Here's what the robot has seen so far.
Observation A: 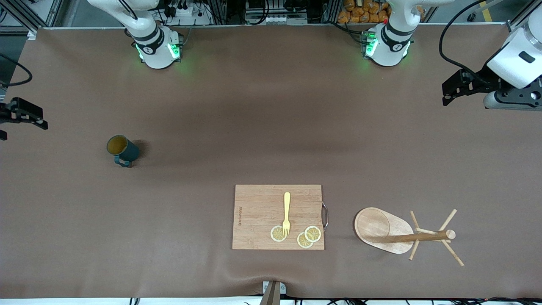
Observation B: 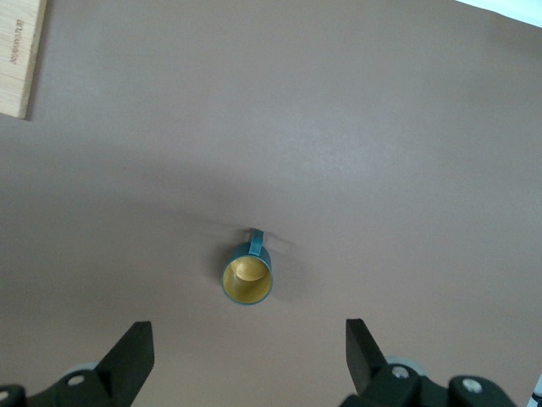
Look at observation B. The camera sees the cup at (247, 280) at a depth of 609 mm.
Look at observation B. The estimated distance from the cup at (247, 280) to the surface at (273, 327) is 109 mm.
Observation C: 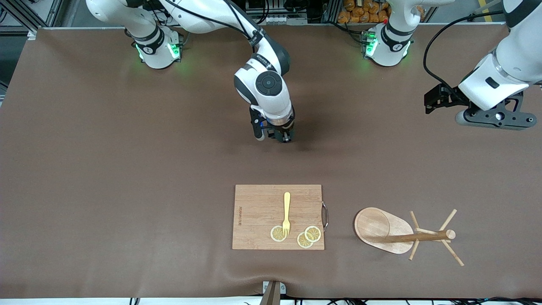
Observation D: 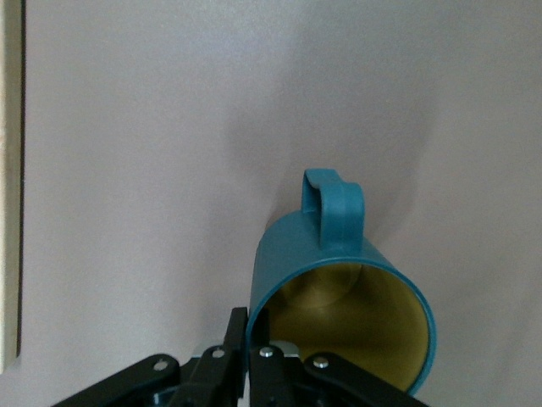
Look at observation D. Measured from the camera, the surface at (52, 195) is 222 mm away.
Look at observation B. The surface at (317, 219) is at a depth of 597 mm.
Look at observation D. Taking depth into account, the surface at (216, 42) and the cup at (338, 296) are 182 mm apart.
